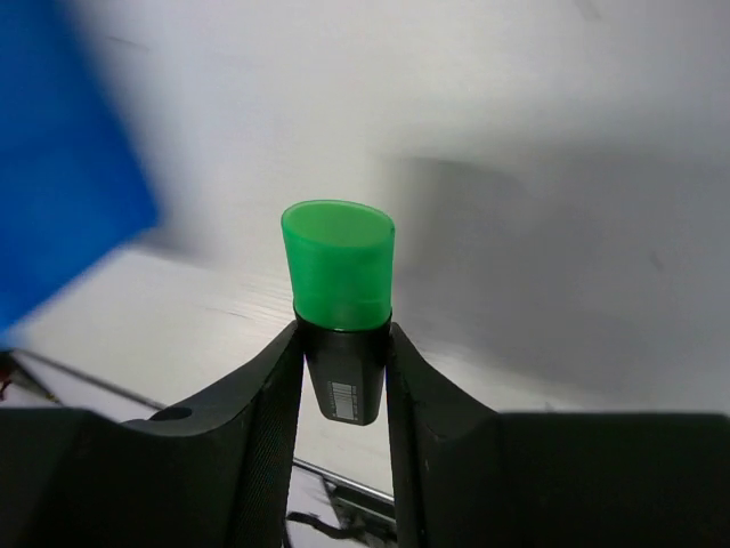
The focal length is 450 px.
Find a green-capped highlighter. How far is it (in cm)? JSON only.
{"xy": [338, 242], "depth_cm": 10.4}
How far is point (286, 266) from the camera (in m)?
0.21
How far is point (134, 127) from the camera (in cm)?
19.4
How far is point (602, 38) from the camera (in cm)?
10.5
